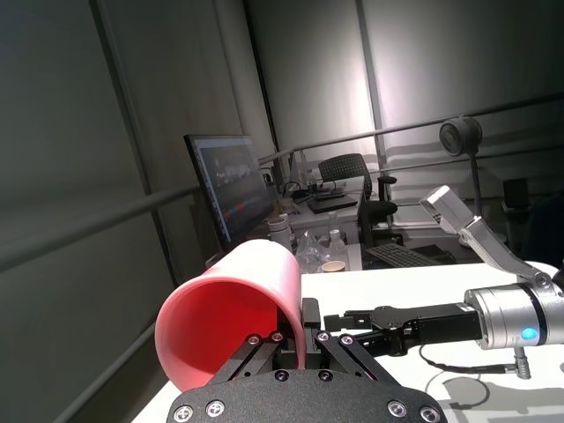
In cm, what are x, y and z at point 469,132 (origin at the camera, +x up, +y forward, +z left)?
(53.9, 236.0, -130.9)

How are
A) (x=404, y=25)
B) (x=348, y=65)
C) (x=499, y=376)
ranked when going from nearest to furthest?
(x=499, y=376) → (x=404, y=25) → (x=348, y=65)

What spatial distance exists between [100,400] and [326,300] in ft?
2.631

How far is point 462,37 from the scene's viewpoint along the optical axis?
2.635 meters

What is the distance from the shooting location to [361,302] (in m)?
0.645

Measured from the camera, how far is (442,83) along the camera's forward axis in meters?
2.772

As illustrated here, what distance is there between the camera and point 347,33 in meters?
2.892

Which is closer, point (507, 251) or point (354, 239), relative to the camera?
point (507, 251)

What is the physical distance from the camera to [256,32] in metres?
3.121

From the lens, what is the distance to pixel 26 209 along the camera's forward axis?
2.916 feet

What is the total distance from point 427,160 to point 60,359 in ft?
9.599

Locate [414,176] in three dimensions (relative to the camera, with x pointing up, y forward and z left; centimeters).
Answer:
(30.5, 306.5, -120.6)

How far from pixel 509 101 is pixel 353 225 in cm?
209.5

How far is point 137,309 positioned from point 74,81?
0.791m

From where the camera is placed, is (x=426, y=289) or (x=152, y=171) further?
(x=152, y=171)

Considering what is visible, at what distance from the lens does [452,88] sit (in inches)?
108.69

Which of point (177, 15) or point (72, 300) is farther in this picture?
point (177, 15)

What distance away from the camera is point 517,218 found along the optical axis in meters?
2.426

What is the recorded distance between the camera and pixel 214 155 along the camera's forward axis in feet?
3.829

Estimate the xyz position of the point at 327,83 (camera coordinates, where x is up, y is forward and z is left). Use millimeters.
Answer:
(1134, 3060, -429)

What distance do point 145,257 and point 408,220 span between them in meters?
2.542

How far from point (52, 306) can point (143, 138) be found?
0.755 metres

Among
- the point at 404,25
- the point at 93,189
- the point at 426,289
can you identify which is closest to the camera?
the point at 426,289
